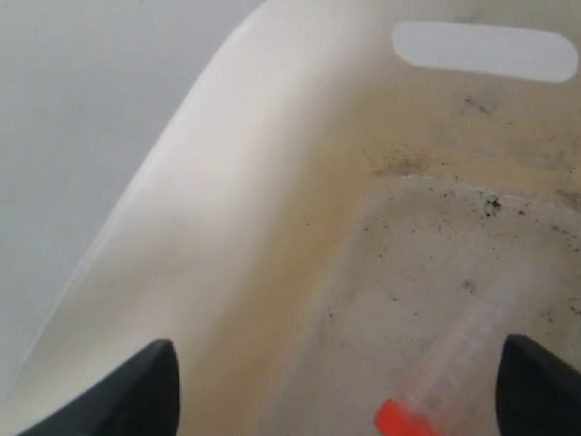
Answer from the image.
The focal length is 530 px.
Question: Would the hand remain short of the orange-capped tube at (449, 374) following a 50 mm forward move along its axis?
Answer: yes

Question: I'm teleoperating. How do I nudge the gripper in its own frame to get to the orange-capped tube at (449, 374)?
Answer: right: 56 mm, then down: 85 mm, then forward: 120 mm

